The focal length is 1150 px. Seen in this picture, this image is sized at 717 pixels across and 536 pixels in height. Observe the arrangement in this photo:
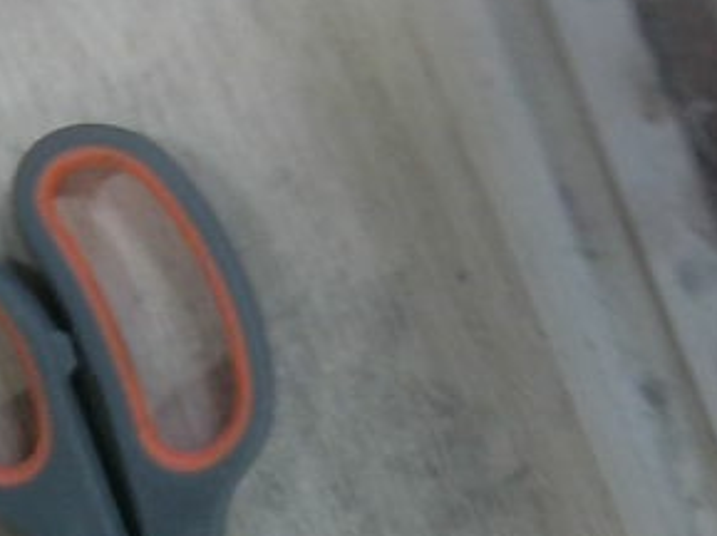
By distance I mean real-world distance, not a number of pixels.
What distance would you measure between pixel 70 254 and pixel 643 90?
10.4 centimetres

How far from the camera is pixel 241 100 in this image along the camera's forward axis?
225 millimetres

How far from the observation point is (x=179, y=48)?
0.729 feet

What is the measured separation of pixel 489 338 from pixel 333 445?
0.038m

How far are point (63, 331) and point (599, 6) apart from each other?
4.31 inches

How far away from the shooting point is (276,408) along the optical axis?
22.5 cm

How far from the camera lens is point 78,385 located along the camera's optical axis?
21.3cm

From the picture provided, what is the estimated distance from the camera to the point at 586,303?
20.6cm

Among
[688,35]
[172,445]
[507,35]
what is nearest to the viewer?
[688,35]

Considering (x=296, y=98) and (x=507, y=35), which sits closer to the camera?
(x=507, y=35)

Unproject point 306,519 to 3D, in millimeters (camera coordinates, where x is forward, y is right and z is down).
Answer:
(224, -10, 50)

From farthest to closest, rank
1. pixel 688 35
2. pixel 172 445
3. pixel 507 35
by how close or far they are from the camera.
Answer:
pixel 172 445
pixel 507 35
pixel 688 35

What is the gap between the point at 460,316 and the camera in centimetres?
23.1

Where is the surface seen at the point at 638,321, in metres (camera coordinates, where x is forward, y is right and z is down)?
(0.196, 0.047, 0.009)

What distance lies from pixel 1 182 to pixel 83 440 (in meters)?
0.051

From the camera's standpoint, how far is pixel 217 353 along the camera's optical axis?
8.77 inches

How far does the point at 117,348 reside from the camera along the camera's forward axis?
0.211 meters

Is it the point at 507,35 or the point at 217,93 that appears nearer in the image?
the point at 507,35

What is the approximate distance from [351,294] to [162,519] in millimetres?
57

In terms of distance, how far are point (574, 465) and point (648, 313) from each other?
0.051m

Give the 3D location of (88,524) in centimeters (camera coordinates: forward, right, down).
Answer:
(20.6, -4.9, 4.7)

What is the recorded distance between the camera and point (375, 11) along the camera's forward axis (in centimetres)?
23.0
